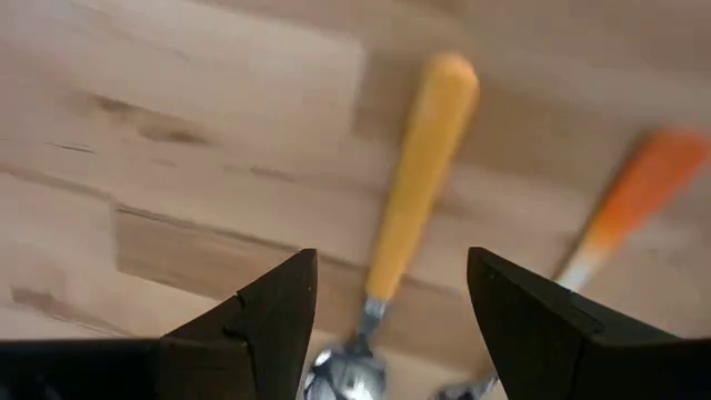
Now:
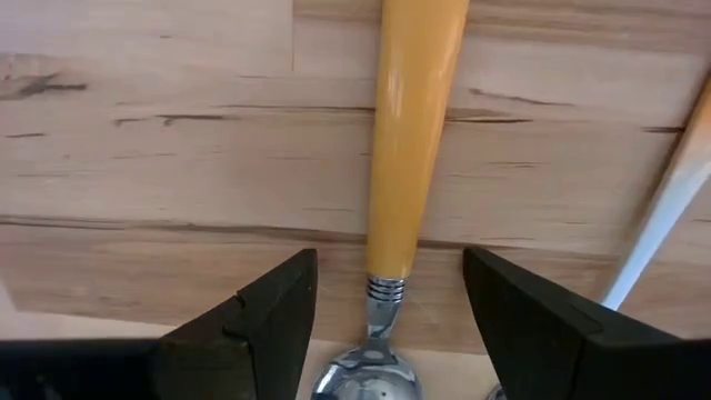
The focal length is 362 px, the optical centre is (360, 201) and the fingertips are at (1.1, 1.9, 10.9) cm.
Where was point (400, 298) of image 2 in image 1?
[383, 312]
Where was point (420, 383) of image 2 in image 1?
[386, 375]
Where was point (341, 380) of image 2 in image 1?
[332, 361]
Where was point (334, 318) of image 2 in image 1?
[333, 317]
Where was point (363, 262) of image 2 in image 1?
[363, 284]
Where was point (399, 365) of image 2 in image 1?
[373, 359]
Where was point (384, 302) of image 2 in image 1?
[372, 313]
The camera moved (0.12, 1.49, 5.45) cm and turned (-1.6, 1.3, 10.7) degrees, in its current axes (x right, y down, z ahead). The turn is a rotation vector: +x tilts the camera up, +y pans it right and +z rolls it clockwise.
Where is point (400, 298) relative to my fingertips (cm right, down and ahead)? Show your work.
Same point in image 1: (383, 312)
Lens distortion: small
With the camera's turn undone = (383, 312) rotated by (1.6, -1.3, -10.7) degrees = (394, 296)
Parallax in x = 394 − 400 = -6 px, too small to triangulate
Estimated depth ≈ 11.2 cm
Right of the camera = (x − centre x) × depth / focal length = (400 − 360) × 11.2 / 362 = 1.2 cm
Down from the camera = (y − centre y) × depth / focal length = (298 − 201) × 11.2 / 362 = 3.0 cm
Offset = (right, down, depth) − fingertips = (1.2, 3.0, 11.2) − (1.1, 1.9, 10.9) = (0.1, 1.1, 0.3) cm
Between the fingers? maybe
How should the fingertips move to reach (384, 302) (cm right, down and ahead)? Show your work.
Same point in image 1: (372, 313)
Lens distortion: small
With the camera's turn undone = (372, 313) rotated by (1.6, -1.3, -10.7) degrees = (383, 299)
Parallax in y = 299 − 302 = -3 px, too small to triangulate
Estimated depth ≈ 11.1 cm
Right of the camera = (x − centre x) × depth / focal length = (384 − 360) × 11.1 / 362 = 0.7 cm
Down from the camera = (y − centre y) × depth / focal length = (302 − 201) × 11.1 / 362 = 3.1 cm
Offset = (right, down, depth) − fingertips = (0.7, 3.1, 11.1) − (1.1, 1.9, 10.9) = (-0.4, 1.2, 0.2) cm
Between the fingers? maybe
